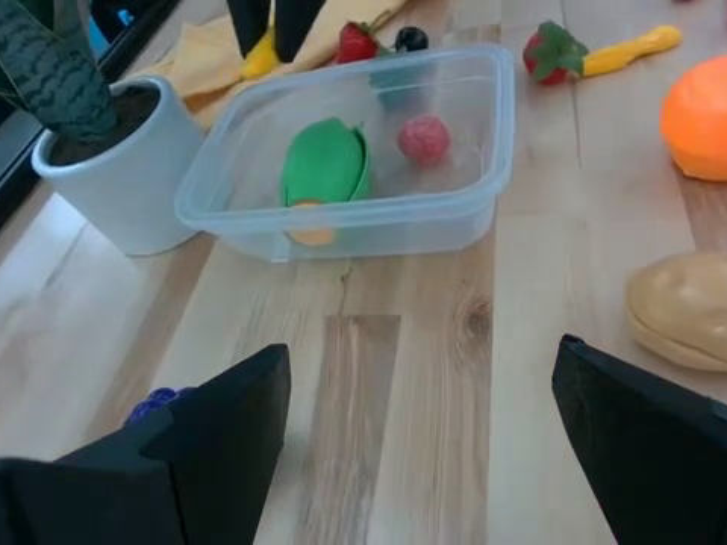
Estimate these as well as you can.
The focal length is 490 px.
Give the straight-line distance between the yellow cloth at <202, 68> and the tool tip. -> 41.7 centimeters.
